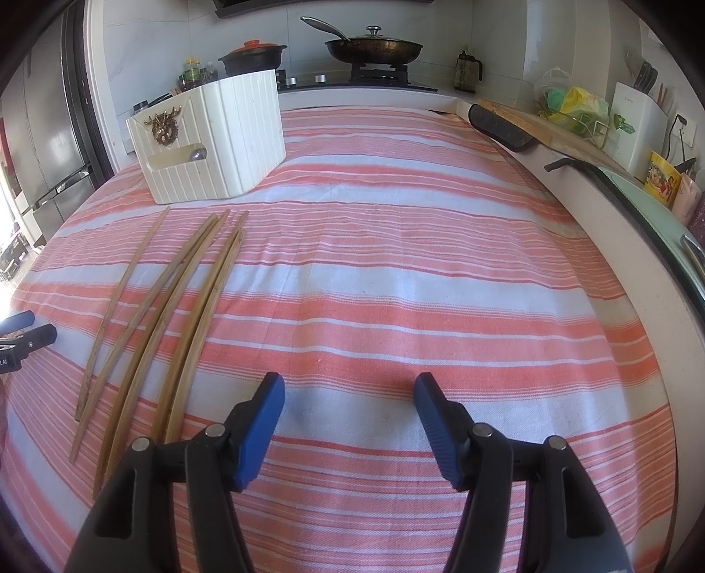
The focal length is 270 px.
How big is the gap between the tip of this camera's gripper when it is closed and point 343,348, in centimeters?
1.6

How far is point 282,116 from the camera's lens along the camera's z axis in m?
0.507

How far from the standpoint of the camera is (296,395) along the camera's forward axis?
0.391 ft

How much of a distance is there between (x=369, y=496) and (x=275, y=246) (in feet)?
0.551

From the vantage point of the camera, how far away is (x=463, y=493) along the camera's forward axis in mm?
86

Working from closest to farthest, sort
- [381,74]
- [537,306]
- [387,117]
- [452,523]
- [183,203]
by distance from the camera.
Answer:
[452,523], [537,306], [183,203], [387,117], [381,74]

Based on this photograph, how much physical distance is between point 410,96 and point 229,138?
0.540 meters

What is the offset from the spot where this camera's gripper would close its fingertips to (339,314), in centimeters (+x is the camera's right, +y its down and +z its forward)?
(-0.6, -3.2, 1.9)

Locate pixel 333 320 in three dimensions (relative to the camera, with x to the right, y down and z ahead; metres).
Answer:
(-0.007, 0.008, 0.145)

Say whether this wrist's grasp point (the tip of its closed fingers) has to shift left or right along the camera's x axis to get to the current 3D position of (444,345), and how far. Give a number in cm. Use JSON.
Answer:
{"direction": "right", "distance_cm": 4.9}

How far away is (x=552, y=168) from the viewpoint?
0.678 ft

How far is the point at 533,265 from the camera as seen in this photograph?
0.559 feet

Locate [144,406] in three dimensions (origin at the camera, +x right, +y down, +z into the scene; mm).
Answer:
(-112, 56, 111)

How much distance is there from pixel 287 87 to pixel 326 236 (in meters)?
0.721

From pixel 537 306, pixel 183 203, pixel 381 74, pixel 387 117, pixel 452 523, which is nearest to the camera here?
pixel 452 523

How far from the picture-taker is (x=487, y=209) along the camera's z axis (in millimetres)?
218

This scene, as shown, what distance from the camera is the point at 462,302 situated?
15.0 centimetres

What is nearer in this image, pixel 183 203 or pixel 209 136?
pixel 209 136

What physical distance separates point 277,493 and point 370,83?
87.3cm

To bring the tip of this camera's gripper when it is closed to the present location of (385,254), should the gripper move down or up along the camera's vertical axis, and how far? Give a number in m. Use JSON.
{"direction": "up", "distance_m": 0.070}

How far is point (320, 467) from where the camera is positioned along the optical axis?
0.319 ft

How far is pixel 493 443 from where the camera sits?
0.065 meters

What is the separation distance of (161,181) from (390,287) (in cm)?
28.1

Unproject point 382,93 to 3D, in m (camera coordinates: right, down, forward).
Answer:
(0.084, -0.516, 0.508)

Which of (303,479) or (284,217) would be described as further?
(284,217)

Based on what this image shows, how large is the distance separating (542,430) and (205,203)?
33.2 centimetres
